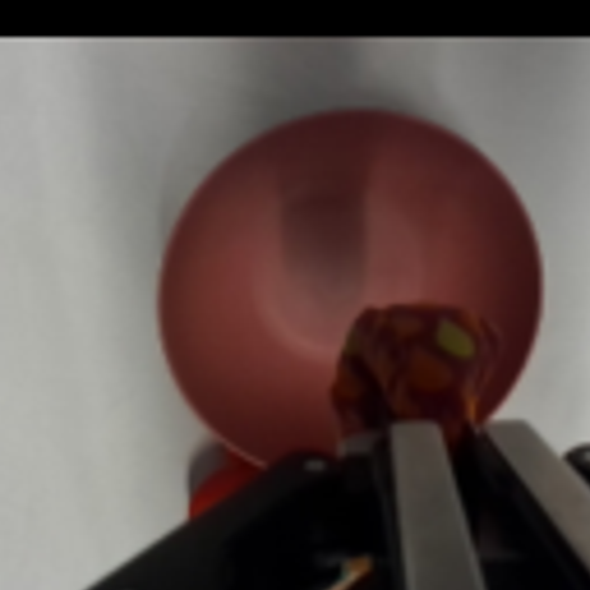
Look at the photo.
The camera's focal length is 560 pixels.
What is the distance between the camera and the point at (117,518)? about 325 mm
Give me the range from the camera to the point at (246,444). about 258 mm
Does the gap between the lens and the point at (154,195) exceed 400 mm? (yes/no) no
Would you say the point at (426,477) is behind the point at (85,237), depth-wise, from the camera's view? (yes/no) no
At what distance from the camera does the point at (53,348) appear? about 302 mm
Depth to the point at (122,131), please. about 281 mm
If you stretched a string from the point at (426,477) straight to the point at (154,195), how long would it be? about 230 mm
